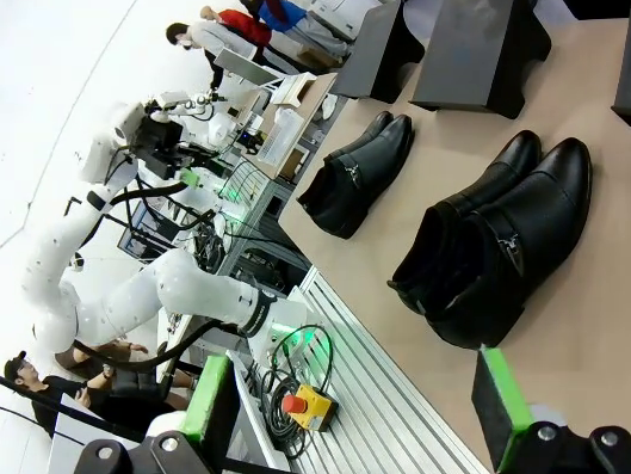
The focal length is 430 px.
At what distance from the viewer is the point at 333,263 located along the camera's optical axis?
0.851m

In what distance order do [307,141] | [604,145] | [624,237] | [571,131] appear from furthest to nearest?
[307,141] > [571,131] > [604,145] > [624,237]

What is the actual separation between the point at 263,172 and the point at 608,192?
1803 mm

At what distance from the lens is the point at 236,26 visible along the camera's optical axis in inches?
129.40

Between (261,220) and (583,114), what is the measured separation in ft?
5.737

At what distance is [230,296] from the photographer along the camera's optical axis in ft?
3.338

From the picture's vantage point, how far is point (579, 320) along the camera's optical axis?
0.367 meters

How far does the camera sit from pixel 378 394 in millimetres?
765

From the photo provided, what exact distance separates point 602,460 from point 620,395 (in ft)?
1.026

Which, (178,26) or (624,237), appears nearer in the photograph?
(624,237)

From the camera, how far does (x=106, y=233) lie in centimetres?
335.1

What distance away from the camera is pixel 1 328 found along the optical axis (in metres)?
2.485

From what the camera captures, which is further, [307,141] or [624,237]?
[307,141]

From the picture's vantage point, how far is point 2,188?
3.251 m

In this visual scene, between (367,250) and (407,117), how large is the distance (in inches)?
10.56

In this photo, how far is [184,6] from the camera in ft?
10.828

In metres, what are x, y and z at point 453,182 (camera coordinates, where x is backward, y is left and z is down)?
(-0.638, -0.213, -0.086)

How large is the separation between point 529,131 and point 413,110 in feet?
1.275

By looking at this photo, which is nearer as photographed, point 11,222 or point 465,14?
point 465,14

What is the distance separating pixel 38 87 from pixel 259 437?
3647 millimetres

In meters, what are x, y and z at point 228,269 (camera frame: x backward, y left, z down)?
(-1.990, 0.409, 0.149)

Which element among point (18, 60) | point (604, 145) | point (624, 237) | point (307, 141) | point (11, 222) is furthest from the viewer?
point (11, 222)

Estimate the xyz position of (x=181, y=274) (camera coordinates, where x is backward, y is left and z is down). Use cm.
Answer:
(-94.8, 30.5, 8.3)
